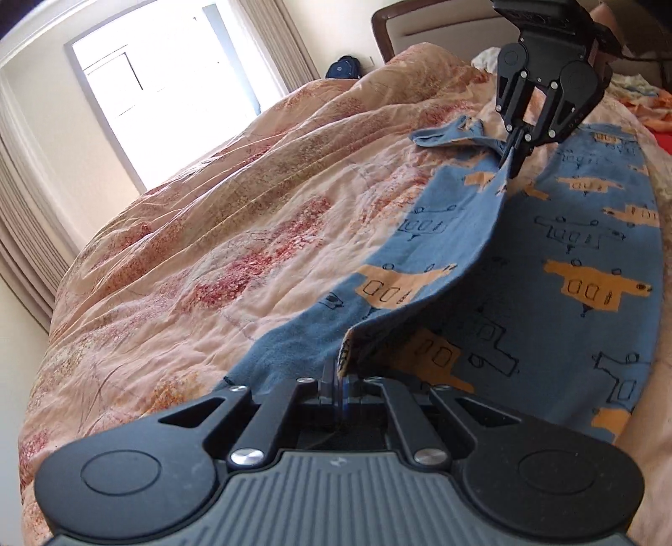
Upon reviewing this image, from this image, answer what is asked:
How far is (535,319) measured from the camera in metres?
0.19

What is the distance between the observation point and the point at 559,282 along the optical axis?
20.3 centimetres

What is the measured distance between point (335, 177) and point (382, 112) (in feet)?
0.90

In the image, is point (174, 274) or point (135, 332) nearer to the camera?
point (135, 332)

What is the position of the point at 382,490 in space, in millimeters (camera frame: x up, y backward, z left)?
(-38, -50, -8)

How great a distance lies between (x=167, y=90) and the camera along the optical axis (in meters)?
2.17

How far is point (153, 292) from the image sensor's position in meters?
0.47

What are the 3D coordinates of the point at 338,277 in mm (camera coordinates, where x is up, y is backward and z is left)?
(13, -312, 1)

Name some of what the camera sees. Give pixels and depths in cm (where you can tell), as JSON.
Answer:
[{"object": "wooden headboard", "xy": [402, 30], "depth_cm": 138.0}, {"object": "dark bag", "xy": [345, 67], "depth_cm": 201.0}, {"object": "floral duvet", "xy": [209, 251], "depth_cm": 49.4}, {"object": "bright window", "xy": [167, 97]}]

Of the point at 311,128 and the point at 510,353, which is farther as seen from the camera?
the point at 311,128

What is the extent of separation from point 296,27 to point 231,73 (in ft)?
2.58

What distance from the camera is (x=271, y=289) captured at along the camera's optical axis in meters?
0.35

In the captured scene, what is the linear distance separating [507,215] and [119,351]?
0.51 metres

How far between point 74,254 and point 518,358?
2.54m

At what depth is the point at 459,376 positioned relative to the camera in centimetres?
18.6

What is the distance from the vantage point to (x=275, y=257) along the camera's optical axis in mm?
416

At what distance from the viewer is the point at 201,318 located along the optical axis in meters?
0.35

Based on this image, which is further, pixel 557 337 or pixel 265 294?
pixel 265 294
